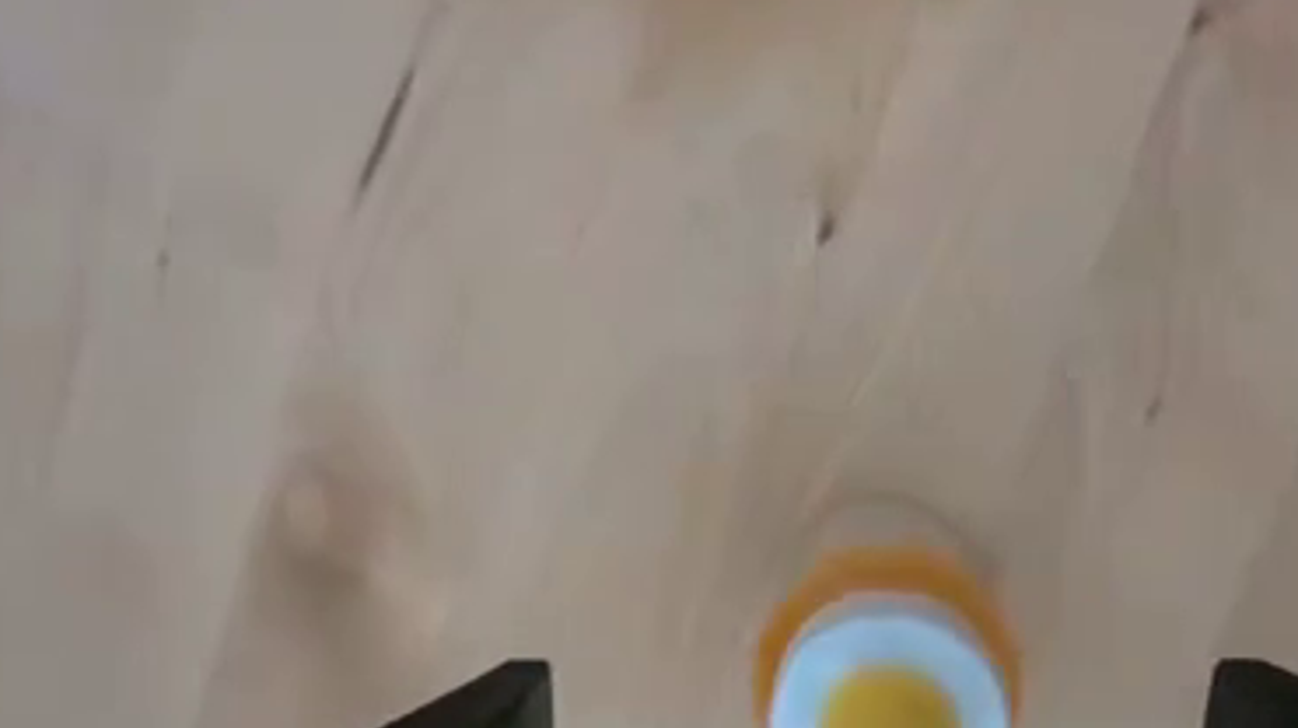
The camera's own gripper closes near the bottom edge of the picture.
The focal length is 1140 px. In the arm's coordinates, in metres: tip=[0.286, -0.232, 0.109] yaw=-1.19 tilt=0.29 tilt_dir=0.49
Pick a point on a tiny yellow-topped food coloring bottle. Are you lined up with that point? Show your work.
Tiny yellow-topped food coloring bottle: pixel (893, 715)
Where the gripper would land: (833, 662)
Offset right in the picture ≈ 0.006 m
Offset up in the picture ≈ -0.006 m
Picture right, in the arm's axes = (cos(yaw), sin(yaw)) = (cos(-1.19), sin(-1.19)) = (0.372, -0.928)
Picture up, in the arm's axes = (-sin(yaw), cos(yaw)) = (0.928, 0.372)
Move = offset right × picture right + offset up × picture up = 0.006 × (0.372, -0.928) + (-0.006) × (0.928, 0.372) = (-0.003, -0.008) m
Goal = tip + move = (0.286, -0.232) + (-0.003, -0.008) = (0.283, -0.240) m
Distance to move = √((-0.003)² + (-0.008)²) = 0.009 m
Lined up (within 0.02 m)? 0.009 < 0.02, so yes
